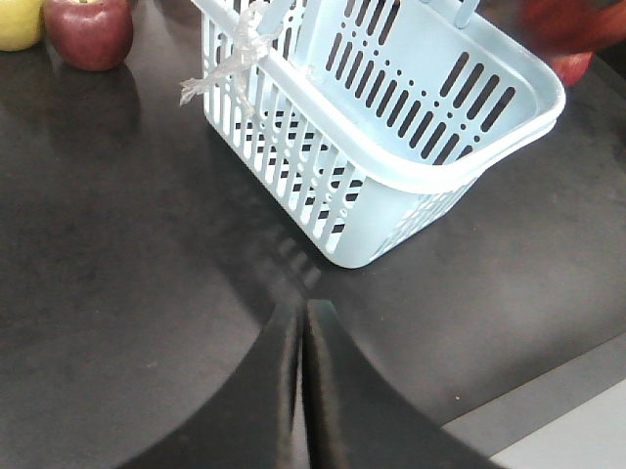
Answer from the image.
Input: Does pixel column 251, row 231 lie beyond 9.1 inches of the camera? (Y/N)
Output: Y
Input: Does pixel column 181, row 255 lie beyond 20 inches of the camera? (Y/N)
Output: N
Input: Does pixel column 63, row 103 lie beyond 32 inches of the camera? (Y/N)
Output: N
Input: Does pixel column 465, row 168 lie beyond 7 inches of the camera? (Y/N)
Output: Y
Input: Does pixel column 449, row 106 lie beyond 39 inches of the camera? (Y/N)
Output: N
